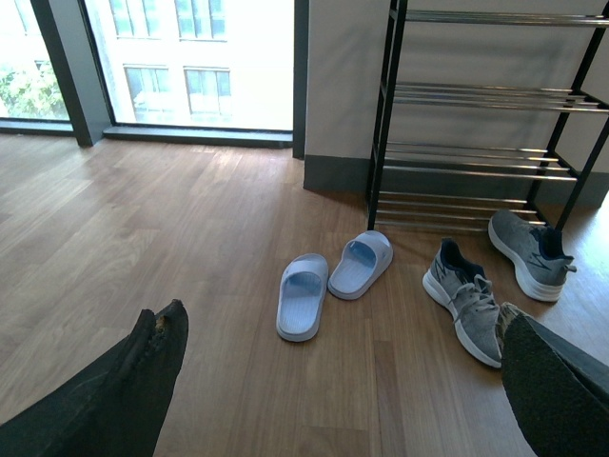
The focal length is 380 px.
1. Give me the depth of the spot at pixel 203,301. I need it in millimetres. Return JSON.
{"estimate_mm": 807}
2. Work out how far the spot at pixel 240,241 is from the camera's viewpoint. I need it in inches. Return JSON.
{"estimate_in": 39.3}
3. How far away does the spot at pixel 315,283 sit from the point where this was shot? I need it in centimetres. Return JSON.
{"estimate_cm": 81.3}
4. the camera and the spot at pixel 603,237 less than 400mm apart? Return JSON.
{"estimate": false}
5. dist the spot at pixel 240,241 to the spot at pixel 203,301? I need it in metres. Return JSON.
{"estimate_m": 0.233}
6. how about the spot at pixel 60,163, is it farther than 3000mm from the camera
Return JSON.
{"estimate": false}
